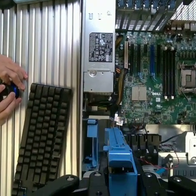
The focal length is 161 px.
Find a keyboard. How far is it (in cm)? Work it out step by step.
Location: (41, 135)
Endpoints: (22, 138), (62, 146)
Apparent span = sqrt((62 - 22)^2 + (146 - 138)^2) = 41 px
Actual span: about 12.0 cm
Distance from the camera = focal length * actual span / apparent span = 161 * 12.0 / 41 = 47.1 cm
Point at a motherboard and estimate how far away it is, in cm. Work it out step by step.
Location: (167, 73)
Endpoints: (166, 32), (166, 124)
Apparent span = 124 - 32 = 92 px
Actual span: about 28.5 cm
Distance from the camera = focal length * actual span / apparent span = 161 * 28.5 / 92 = 49.9 cm
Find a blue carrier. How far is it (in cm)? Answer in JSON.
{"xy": [119, 157], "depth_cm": 11.1}
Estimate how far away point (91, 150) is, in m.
0.39
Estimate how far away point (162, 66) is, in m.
0.49
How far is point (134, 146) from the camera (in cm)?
43.0
